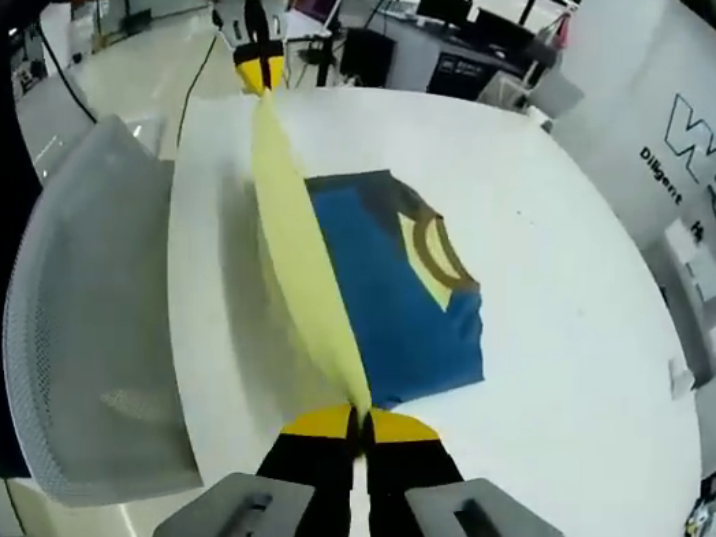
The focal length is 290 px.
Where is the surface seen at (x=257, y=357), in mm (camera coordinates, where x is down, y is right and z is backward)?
(89, -101, -270)

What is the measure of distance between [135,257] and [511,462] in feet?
1.70

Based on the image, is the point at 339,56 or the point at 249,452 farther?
the point at 339,56

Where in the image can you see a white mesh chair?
[93,329]

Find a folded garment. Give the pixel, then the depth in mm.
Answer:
[407, 295], 336 mm

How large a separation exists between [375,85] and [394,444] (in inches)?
113.32

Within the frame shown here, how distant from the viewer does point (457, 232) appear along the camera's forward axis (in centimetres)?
42.0

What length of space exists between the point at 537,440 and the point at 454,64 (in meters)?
2.37

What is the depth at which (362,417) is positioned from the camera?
0.361 ft

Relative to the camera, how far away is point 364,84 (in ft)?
7.77

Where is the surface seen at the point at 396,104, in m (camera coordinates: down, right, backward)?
(-0.406, 0.097, -0.628)

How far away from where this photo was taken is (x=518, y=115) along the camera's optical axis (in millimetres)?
860

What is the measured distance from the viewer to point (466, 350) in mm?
304

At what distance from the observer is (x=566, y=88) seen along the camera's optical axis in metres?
1.41

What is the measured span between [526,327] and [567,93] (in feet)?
7.07

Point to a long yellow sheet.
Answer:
(298,246)

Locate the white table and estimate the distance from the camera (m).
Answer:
(571, 343), 0.360 m

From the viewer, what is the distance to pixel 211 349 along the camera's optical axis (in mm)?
262

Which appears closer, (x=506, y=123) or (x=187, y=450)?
(x=187, y=450)

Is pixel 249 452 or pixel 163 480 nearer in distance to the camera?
pixel 163 480

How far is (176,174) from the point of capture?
1.242ft
